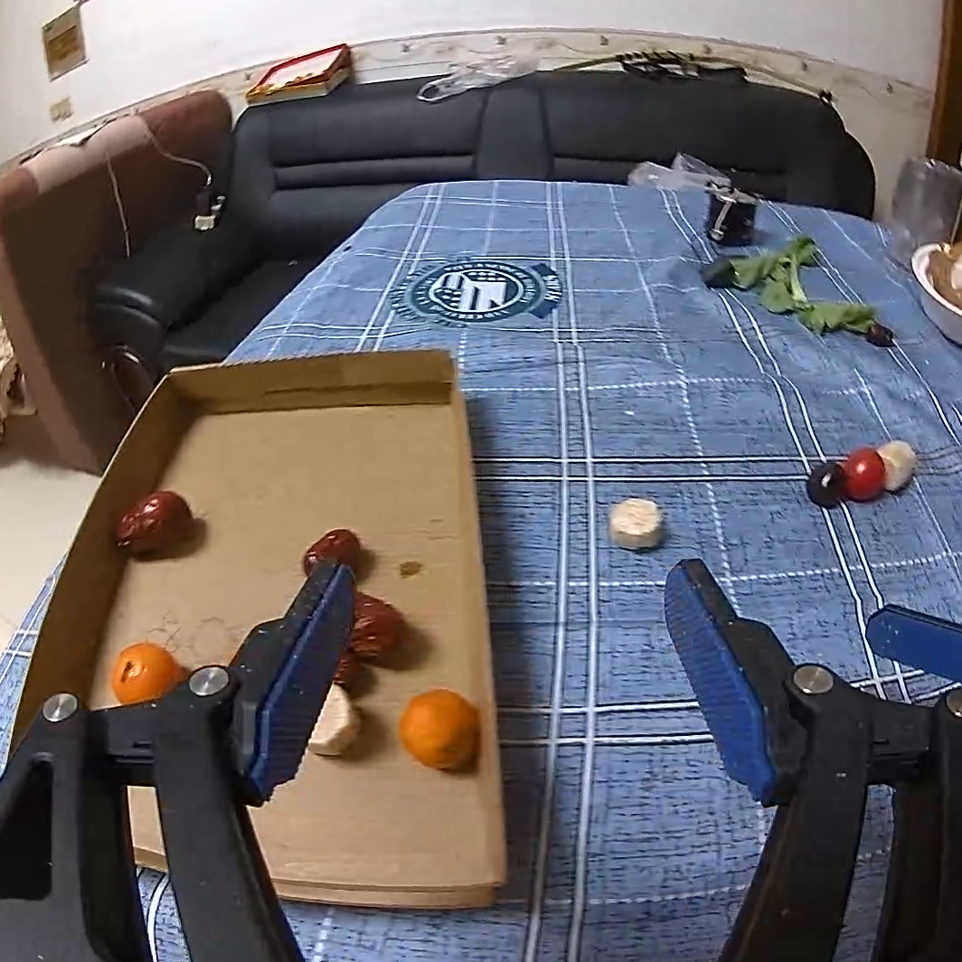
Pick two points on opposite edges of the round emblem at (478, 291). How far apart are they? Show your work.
Physical size ≈ 14.8 cm
Edge pixels: (401, 291), (561, 291)
Size in the image = 561 − 401 = 160 px
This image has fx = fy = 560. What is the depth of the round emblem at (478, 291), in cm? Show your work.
Depth = focal length × physical size / size in the image = 560 × 14.8 / 160 = 51.8 cm
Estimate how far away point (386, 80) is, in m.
1.402
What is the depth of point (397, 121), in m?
1.317
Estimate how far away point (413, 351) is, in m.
0.351
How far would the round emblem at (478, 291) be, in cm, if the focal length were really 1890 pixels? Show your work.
Depth = focal length × physical size / size in the image = 1890 × 14.8 / 160 = 174.8 cm
